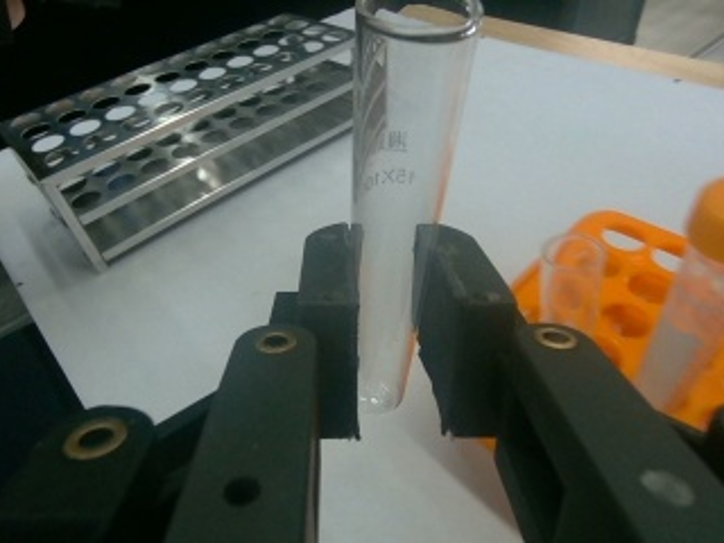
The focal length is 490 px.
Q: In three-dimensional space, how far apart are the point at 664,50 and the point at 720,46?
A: approx. 21.6 cm
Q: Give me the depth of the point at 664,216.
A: approx. 30.3 cm
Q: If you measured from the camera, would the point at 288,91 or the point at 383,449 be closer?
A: the point at 383,449
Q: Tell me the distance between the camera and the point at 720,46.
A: approx. 203.7 cm
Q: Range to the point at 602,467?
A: approx. 5.0 cm
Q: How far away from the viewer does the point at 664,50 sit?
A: approx. 205.8 cm
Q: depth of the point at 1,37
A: approx. 15.4 cm
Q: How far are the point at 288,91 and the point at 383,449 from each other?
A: approx. 27.0 cm
